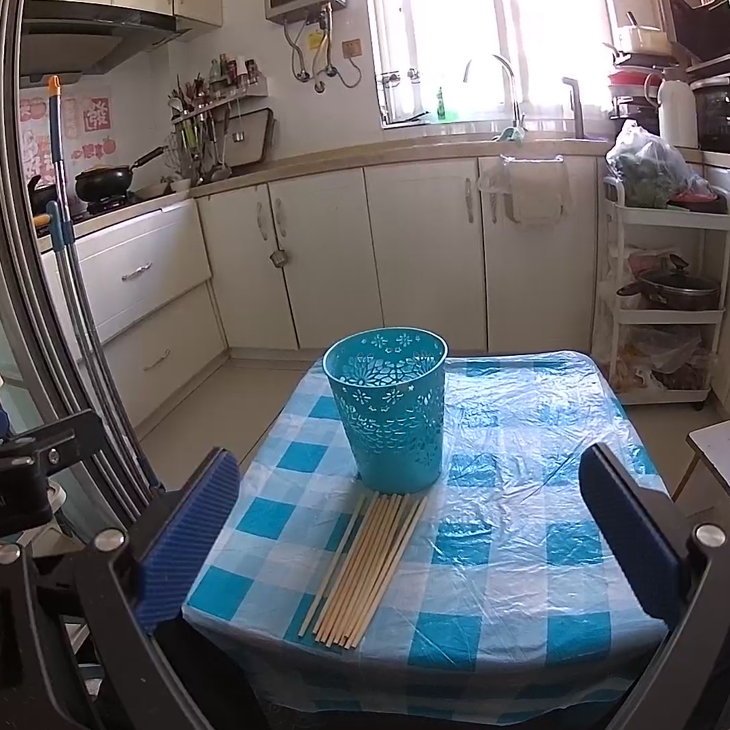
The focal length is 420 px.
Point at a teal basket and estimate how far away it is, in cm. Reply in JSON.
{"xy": [400, 454], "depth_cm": 42.2}
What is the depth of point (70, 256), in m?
0.510
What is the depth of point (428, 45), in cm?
154.1
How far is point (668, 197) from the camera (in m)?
0.864
